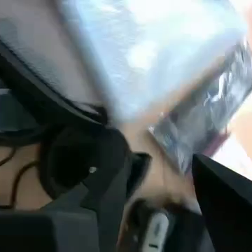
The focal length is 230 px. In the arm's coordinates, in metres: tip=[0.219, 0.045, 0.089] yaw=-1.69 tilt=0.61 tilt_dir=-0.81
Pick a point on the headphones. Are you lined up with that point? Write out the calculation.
Headphones: pixel (0, 113)
Spot straight below the gripper: (110, 156)
Gap right in the picture ≈ -0.086 m
Gap up in the picture ≈ 0.033 m
Picture right, in the arm's axes = (cos(yaw), sin(yaw)) = (cos(-1.69), sin(-1.69)) = (-0.119, -0.993)
Picture up, in the arm's axes = (-sin(yaw), cos(yaw)) = (0.993, -0.119)
Move = gap right × picture right + gap up × picture up = -0.086 × (-0.119, -0.993) + 0.033 × (0.993, -0.119) = (0.043, 0.081) m
Target = tip + move = (0.219, 0.045) + (0.043, 0.081) = (0.262, 0.126) m
Distance to move = √(0.043² + 0.081²) = 0.092 m
Lined up (within 0.02 m)? 0.092 ≥ 0.02, so no
